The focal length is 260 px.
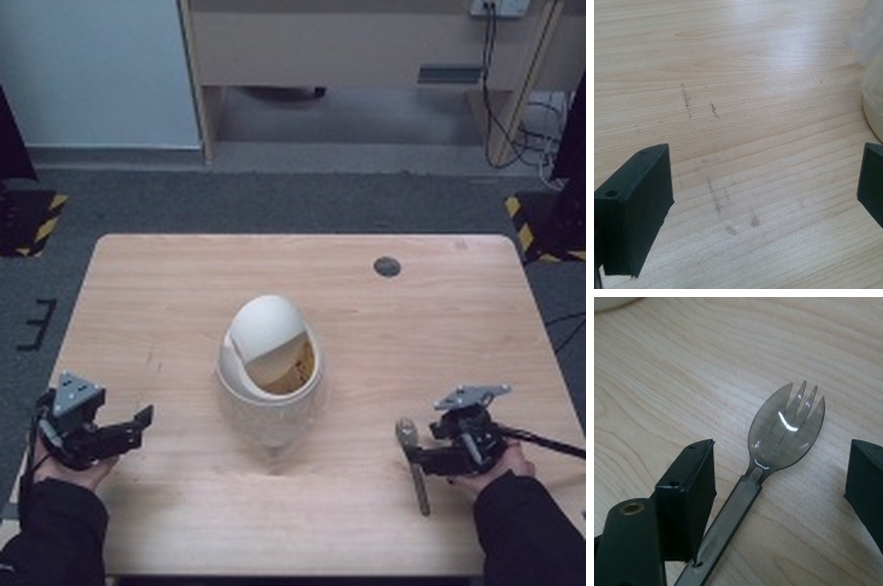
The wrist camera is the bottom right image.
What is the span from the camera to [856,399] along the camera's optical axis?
0.419 ft

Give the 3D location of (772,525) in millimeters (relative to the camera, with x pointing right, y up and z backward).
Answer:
(16, -38, -119)

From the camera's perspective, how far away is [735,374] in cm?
14.8

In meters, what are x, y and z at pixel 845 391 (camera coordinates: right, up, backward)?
(0.055, 0.026, -0.131)

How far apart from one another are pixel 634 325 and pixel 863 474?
0.550 ft

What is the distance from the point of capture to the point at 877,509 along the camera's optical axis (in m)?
0.075

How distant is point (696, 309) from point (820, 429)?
11.2cm

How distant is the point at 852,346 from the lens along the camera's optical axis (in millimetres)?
137

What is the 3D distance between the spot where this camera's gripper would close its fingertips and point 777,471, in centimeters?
1.4

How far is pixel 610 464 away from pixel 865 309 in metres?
0.167

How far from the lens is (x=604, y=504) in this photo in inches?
5.54

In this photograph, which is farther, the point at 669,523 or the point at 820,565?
the point at 820,565

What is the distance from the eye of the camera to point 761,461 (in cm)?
12.1

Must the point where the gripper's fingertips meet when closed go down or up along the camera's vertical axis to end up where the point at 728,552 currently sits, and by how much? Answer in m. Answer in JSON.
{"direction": "down", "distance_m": 0.044}

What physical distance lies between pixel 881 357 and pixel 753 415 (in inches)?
2.92

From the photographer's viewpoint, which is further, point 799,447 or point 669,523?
point 799,447

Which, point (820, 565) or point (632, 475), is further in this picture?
point (632, 475)

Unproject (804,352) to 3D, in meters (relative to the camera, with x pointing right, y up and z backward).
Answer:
(0.037, 0.049, -0.143)

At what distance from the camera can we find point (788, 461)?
0.386 ft

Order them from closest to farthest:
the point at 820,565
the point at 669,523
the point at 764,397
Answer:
the point at 669,523 < the point at 820,565 < the point at 764,397

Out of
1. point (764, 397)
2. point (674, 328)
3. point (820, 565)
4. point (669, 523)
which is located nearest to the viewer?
point (669, 523)

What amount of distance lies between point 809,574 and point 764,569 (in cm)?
2.0

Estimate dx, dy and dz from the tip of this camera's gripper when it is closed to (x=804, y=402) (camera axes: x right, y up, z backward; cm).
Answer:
(1.4, 2.6, -1.5)

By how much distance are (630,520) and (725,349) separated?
117 millimetres

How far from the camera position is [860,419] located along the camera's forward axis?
0.124 metres

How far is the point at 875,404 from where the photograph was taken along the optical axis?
0.125 metres

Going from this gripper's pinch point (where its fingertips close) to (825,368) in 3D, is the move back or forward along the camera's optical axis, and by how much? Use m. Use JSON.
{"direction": "forward", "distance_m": 0.026}
